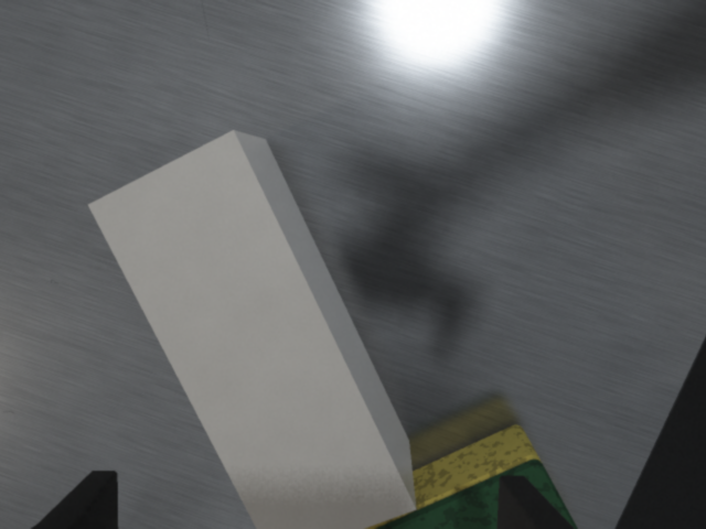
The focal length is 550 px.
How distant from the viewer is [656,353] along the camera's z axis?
0.728 feet

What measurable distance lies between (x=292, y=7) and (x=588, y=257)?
0.148m

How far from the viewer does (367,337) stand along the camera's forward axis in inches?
8.92

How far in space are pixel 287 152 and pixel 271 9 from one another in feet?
0.176

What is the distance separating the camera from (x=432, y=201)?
0.216 m

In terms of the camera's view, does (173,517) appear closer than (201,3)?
No

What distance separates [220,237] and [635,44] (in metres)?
0.163

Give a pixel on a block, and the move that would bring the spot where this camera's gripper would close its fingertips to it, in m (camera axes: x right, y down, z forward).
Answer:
(260, 338), offset (-0.018, -0.042, 0.031)

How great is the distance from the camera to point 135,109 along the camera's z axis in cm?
21.6

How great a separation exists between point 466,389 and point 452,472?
0.033 metres

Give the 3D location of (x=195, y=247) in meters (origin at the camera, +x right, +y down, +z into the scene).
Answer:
(-0.051, -0.005, 0.174)

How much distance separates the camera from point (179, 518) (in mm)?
245

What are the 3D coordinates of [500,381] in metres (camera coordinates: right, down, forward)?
(0.060, 0.048, 0.227)

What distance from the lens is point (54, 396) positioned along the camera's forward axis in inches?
9.38

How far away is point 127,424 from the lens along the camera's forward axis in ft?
0.783

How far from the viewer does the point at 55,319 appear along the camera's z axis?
9.14 inches
